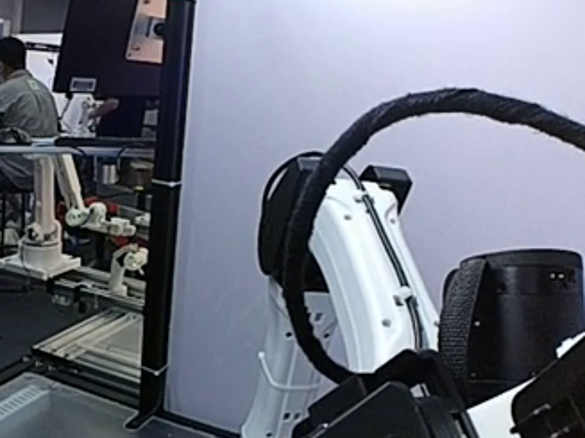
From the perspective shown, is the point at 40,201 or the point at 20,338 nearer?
the point at 40,201

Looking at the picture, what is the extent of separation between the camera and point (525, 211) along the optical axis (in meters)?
0.699

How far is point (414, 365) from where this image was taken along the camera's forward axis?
0.627 feet

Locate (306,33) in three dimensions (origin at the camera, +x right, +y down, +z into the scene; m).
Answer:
(0.022, -0.231, 0.742)

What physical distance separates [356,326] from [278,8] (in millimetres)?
509

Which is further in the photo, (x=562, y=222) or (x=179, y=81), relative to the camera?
(x=179, y=81)

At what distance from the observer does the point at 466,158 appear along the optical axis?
711 millimetres

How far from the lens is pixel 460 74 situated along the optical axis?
695mm

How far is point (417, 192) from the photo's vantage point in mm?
734

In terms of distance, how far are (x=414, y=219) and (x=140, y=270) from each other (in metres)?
0.746

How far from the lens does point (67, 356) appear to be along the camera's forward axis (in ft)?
3.346

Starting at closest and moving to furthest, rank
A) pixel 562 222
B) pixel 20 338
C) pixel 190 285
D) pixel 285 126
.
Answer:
pixel 562 222
pixel 285 126
pixel 190 285
pixel 20 338

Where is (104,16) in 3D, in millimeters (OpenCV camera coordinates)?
(-255, -289, 805)

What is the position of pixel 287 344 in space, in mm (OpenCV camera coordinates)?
(-4, 110, 532)

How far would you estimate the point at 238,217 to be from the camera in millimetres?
812

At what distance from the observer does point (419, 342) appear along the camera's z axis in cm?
34.2

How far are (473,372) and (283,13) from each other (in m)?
0.603

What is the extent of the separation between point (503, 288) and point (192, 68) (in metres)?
0.640

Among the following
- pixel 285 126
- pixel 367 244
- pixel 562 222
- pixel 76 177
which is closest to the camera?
pixel 367 244

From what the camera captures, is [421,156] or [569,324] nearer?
[569,324]

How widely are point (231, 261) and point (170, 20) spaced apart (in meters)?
0.335

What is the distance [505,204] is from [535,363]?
508mm

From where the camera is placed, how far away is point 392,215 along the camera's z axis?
430mm
